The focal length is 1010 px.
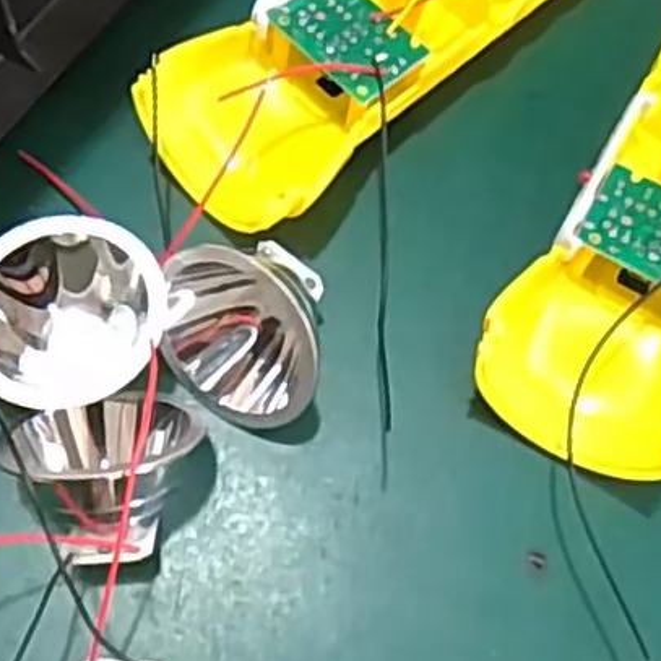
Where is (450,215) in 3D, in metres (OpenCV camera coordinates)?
(0.032, -0.030, 0.264)

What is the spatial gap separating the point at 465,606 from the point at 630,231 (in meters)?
0.09

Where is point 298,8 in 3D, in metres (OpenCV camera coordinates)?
(-0.008, -0.082, 0.253)

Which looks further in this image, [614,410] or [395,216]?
[395,216]

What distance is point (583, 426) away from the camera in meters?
0.24

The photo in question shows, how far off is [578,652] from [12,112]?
191 millimetres

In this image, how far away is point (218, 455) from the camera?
24.1 centimetres

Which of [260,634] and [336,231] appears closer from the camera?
[260,634]

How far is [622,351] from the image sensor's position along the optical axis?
24.5 centimetres

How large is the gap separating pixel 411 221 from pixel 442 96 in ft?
0.14

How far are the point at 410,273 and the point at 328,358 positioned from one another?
0.03m

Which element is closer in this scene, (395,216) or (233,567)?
(233,567)

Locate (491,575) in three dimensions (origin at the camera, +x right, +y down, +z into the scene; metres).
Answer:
(0.037, 0.056, 0.236)

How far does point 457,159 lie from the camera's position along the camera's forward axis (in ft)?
0.89

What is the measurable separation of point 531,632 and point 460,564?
2.1 cm

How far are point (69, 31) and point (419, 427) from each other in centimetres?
14.0

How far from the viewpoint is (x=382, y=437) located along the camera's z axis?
0.24 metres

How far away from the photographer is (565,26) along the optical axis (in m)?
0.29

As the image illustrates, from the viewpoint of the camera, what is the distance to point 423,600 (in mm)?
233

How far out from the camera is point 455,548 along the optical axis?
0.24m

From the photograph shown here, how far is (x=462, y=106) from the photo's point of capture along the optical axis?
277 mm
